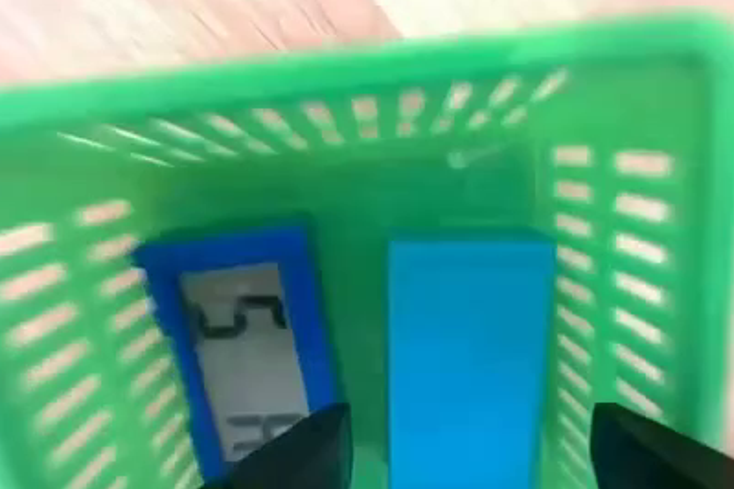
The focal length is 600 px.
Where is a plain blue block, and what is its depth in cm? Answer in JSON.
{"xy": [464, 366], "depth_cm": 12.8}
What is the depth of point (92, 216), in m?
0.12
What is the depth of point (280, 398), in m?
0.15
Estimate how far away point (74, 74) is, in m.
0.12
